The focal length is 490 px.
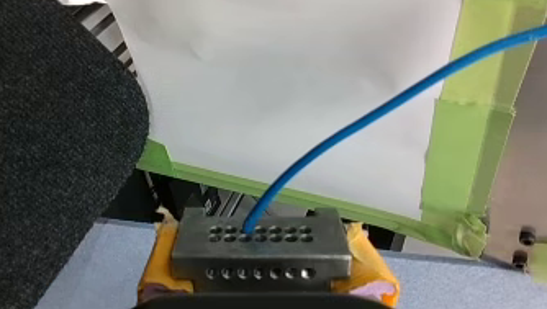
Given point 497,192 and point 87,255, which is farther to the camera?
point 87,255

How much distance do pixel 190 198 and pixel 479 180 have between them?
25.82 inches

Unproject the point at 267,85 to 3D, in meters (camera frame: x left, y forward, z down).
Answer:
(0.004, 0.360, -0.050)

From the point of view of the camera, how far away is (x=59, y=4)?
395 mm

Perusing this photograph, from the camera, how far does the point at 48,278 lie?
36.0 centimetres

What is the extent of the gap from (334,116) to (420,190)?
0.086m

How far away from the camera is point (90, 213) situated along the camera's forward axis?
1.270ft

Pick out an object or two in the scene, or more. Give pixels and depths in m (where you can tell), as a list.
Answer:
- blue cable (395, 102)
- white sheet (295, 67): 0.336 m

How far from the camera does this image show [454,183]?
0.349 metres

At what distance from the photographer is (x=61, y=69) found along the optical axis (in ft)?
1.264

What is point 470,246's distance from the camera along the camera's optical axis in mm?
378

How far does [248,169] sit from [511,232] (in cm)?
21.4

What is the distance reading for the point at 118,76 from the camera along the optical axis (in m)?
0.418

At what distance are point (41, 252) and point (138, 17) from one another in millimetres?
194

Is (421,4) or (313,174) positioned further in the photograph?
(313,174)

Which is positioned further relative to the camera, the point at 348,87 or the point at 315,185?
the point at 315,185

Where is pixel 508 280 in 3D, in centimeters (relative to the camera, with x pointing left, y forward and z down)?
(-18.3, 39.1, 9.8)

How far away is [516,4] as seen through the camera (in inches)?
9.74
